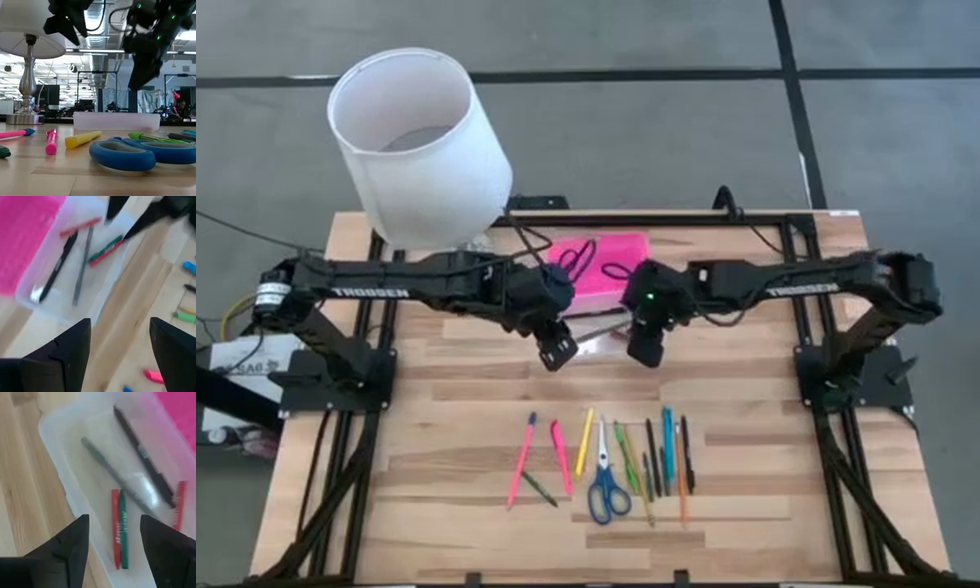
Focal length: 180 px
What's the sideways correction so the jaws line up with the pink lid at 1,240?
For the pink lid at 1,240: 19.5 centimeters left.
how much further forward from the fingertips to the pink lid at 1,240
Something like 22.7 centimeters.
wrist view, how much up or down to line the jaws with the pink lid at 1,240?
The pink lid at 1,240 is 4.2 centimeters up.
